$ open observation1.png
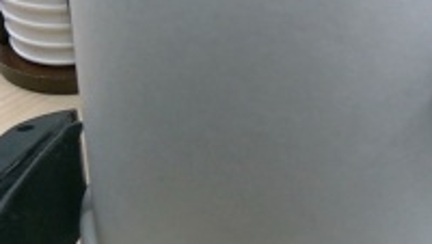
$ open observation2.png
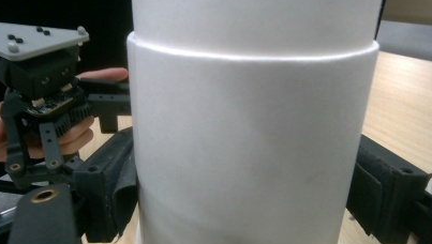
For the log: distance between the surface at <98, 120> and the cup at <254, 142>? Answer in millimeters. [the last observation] 431 mm
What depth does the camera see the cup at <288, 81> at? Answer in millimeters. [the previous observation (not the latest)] 45 mm
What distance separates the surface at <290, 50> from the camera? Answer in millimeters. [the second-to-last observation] 43 mm
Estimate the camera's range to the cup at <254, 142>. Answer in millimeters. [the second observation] 50 mm
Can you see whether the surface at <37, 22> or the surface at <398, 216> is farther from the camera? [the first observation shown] the surface at <37, 22>
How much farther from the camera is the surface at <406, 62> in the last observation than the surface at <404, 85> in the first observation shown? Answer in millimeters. 374 mm
